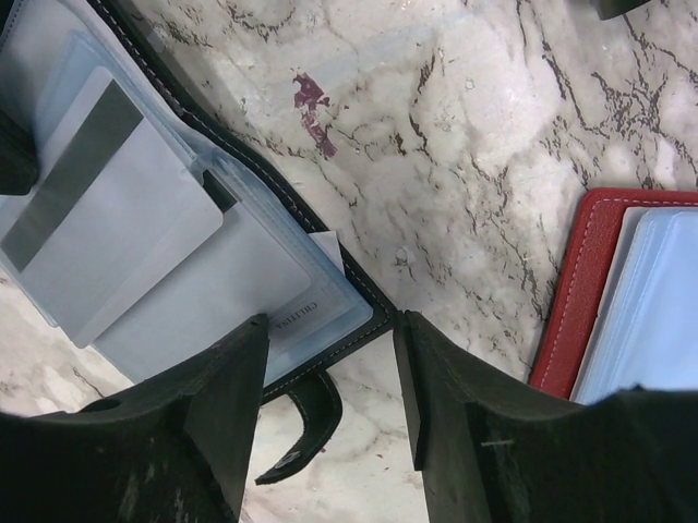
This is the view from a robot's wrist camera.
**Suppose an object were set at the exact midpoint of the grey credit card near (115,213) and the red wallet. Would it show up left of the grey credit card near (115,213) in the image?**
no

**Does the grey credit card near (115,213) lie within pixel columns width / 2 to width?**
no

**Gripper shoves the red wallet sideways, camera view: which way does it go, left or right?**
right

